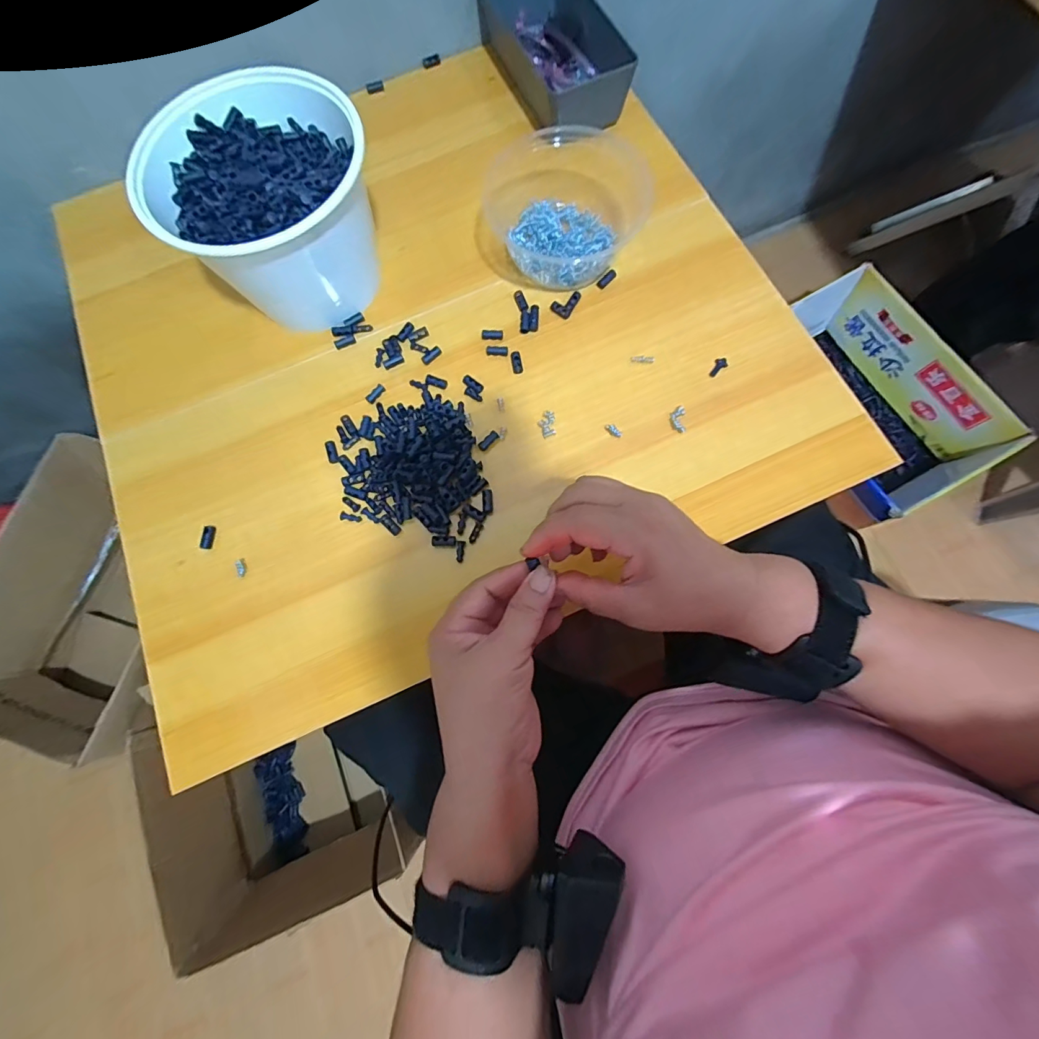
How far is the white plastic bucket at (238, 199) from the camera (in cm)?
37.8
